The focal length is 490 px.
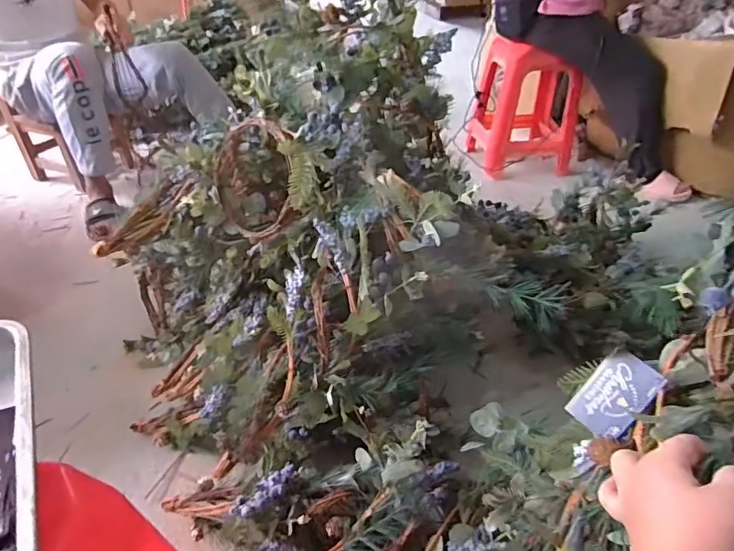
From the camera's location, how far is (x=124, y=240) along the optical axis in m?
0.90

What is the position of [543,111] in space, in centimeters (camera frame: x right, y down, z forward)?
(86.0, -79.2, 249.5)

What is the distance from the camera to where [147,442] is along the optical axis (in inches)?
38.97

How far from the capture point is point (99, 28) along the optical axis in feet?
5.17

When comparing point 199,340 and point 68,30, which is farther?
point 68,30

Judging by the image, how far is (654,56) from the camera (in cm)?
196.6

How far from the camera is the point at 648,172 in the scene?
2055 mm

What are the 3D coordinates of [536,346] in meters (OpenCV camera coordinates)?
(0.415, 0.178, 1.207)

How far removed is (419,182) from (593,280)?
490 mm

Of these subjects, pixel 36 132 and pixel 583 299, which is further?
pixel 36 132

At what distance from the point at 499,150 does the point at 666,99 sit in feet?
2.15

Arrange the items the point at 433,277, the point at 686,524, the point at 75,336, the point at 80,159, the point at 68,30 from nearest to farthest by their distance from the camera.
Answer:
the point at 686,524
the point at 433,277
the point at 75,336
the point at 80,159
the point at 68,30

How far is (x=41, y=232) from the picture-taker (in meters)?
1.56

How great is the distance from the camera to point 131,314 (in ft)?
4.11

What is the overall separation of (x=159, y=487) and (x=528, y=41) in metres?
1.97

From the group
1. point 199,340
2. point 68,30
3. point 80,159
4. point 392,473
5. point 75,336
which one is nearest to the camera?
point 392,473

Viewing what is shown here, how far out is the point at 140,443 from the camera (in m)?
0.99

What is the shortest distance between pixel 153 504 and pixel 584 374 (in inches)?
30.23

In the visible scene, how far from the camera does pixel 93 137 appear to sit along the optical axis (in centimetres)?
150.2

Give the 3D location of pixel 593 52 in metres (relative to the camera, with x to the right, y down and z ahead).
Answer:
(0.838, -0.819, 1.914)

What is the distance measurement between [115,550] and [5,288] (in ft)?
4.61

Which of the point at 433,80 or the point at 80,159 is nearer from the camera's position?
the point at 433,80

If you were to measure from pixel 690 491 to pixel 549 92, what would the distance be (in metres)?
2.44
